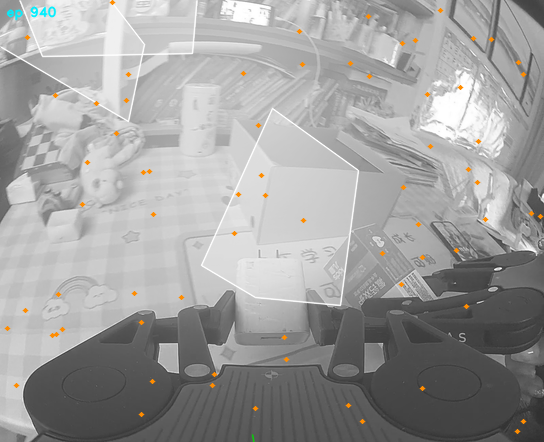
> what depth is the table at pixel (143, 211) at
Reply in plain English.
In camera coordinates, the table at pixel (143, 211) has a depth of 36.0 centimetres.
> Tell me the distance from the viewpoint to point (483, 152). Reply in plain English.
The range from the camera to point (483, 152) is 160.7 centimetres.
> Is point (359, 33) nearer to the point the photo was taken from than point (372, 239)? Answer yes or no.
No.
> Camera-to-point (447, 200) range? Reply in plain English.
Point (447, 200) has a depth from the camera of 68.3 centimetres.
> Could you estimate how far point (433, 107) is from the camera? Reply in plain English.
The distance from the camera to point (433, 107) is 112.5 centimetres.
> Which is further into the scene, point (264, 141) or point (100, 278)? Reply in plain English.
Of point (264, 141) and point (100, 278), the one with the larger depth is point (264, 141).
